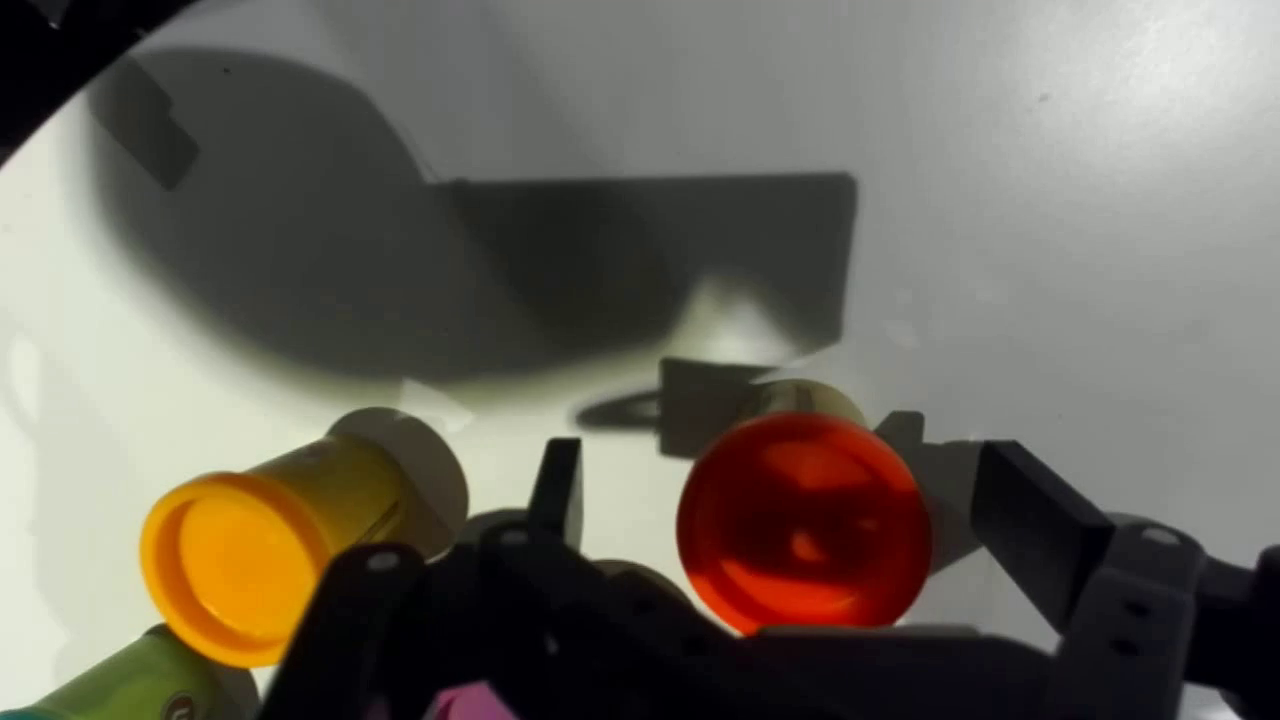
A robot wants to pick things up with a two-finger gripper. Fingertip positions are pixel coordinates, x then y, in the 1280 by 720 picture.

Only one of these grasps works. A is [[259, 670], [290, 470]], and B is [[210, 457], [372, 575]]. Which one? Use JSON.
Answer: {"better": "B", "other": "finger_hits_object"}

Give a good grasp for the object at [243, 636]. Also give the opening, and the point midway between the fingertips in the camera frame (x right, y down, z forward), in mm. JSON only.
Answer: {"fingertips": [[220, 421], [374, 616]], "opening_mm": 70, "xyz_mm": [-98, 45, 209]}

